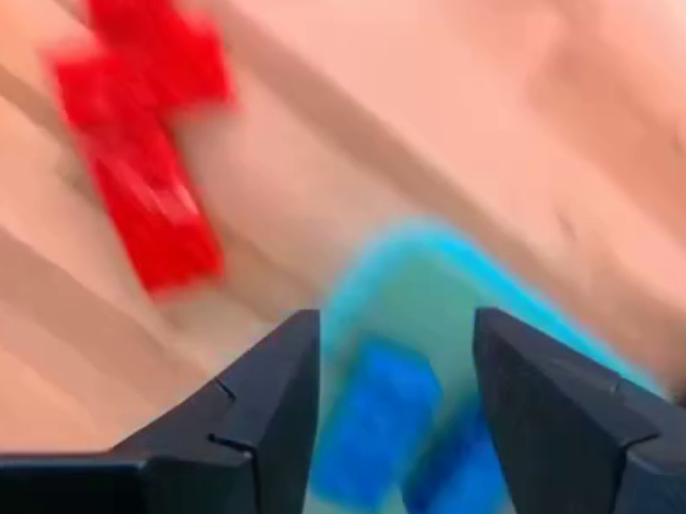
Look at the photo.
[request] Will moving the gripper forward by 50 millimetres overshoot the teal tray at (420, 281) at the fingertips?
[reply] No.
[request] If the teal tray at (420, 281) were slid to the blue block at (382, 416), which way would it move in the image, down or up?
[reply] down
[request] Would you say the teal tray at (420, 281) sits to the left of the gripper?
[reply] No.
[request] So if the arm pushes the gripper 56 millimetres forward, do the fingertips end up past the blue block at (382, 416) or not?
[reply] No.
